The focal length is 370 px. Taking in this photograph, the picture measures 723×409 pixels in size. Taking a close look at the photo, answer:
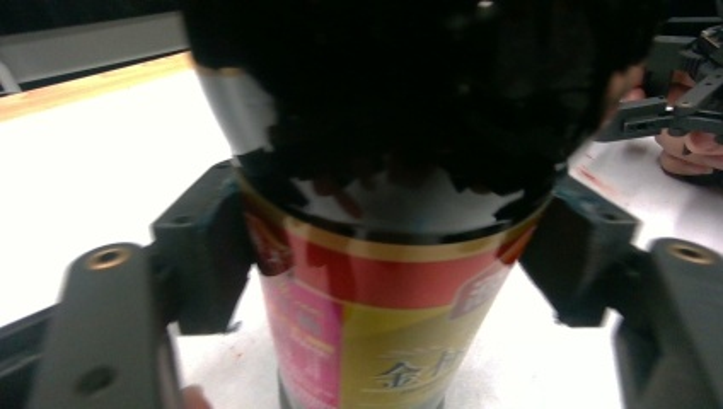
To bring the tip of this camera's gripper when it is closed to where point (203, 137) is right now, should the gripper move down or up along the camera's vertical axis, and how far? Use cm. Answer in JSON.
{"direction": "up", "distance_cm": 5.0}

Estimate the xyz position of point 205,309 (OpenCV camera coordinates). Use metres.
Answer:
(-0.032, 0.022, 0.077)

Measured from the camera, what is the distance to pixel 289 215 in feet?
0.211

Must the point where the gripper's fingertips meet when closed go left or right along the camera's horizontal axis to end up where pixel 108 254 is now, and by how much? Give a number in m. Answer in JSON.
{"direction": "left", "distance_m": 0.053}

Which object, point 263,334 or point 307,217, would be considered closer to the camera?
point 307,217

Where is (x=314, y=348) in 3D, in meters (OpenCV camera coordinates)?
(-0.011, 0.033, 0.086)

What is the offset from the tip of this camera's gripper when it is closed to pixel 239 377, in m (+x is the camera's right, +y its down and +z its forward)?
(-0.059, 0.081, 0.055)

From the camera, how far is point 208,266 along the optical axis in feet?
0.239

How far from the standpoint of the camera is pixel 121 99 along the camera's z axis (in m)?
0.337

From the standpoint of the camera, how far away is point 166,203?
9.41 inches

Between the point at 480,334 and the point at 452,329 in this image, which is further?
the point at 480,334

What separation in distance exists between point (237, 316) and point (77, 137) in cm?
22.0

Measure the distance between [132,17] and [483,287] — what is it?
1.775 m

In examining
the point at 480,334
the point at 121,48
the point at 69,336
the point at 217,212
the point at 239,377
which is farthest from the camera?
the point at 121,48

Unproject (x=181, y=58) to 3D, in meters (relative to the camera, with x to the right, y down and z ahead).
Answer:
(-0.223, -0.181, 0.456)

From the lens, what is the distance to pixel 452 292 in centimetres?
7.1

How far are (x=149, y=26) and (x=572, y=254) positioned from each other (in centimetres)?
177.5

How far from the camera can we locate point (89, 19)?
135.6 cm

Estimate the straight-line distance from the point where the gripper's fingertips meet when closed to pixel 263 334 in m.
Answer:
0.110

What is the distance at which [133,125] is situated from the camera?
30.6cm

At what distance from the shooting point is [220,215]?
0.253 feet

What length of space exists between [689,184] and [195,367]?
367mm

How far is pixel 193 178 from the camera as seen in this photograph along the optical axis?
0.260 meters

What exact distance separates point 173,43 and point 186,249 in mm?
1789

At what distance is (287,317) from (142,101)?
33.5 centimetres

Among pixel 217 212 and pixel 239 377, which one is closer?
pixel 217 212

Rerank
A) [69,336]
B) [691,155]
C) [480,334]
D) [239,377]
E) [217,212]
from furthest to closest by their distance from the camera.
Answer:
[691,155] → [480,334] → [239,377] → [217,212] → [69,336]
